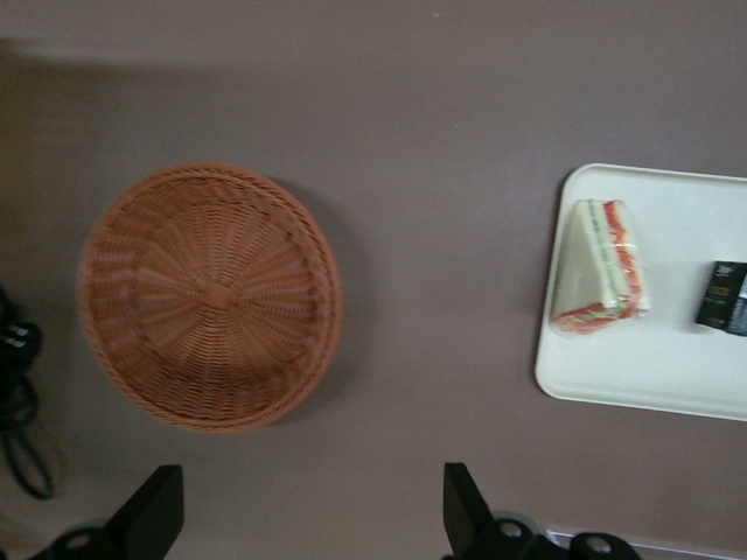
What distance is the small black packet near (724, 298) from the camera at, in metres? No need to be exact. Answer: 0.47 m
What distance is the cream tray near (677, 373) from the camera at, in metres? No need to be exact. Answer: 0.51 m
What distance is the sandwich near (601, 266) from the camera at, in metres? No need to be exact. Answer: 0.44 m
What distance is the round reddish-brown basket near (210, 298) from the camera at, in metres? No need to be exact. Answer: 0.52 m
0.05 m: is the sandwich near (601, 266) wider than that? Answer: yes
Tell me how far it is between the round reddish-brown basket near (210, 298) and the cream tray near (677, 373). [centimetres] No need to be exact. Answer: 54 cm
